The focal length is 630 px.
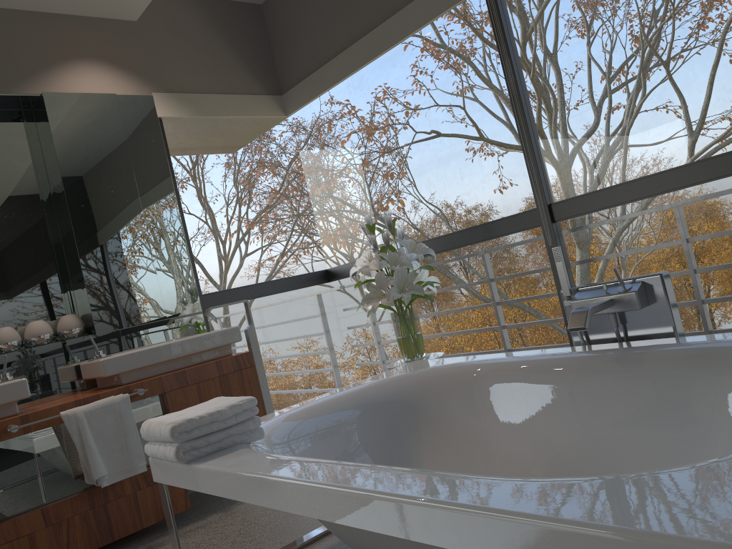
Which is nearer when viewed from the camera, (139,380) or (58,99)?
(139,380)

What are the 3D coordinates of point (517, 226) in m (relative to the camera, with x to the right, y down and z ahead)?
(0.76, -0.21, 3.18)

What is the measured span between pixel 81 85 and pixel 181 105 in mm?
581

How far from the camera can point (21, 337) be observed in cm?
334

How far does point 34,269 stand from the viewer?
11.3 feet

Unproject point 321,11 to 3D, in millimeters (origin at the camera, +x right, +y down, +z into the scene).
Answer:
(-281, -1613, 3989)

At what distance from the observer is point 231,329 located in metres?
3.42

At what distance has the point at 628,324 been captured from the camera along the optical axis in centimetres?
225

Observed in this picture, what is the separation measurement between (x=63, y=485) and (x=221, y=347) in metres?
0.99

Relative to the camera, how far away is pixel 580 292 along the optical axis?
7.74ft

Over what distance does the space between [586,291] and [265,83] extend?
2862 mm

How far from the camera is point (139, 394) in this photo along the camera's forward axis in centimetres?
293

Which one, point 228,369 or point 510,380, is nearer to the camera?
point 510,380

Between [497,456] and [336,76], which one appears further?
[336,76]

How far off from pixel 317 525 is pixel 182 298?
166 centimetres

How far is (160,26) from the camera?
3930 millimetres

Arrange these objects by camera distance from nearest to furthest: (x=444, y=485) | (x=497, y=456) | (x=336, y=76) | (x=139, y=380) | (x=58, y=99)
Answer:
(x=444, y=485) → (x=497, y=456) → (x=139, y=380) → (x=58, y=99) → (x=336, y=76)

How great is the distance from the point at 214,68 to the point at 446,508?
3659 millimetres

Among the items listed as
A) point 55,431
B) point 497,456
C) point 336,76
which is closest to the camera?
point 497,456

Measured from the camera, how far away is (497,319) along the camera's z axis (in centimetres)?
691

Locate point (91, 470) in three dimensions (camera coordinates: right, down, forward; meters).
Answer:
(-1.17, 0.86, 2.70)

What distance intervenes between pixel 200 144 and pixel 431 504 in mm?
9296

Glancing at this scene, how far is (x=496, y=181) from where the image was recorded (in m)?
5.19
